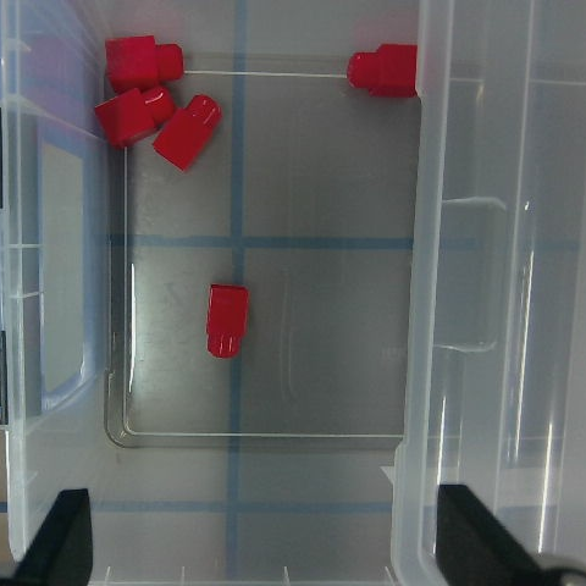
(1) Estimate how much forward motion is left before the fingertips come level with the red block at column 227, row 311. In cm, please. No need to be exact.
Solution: 29 centimeters
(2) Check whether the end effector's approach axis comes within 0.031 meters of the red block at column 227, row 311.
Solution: yep
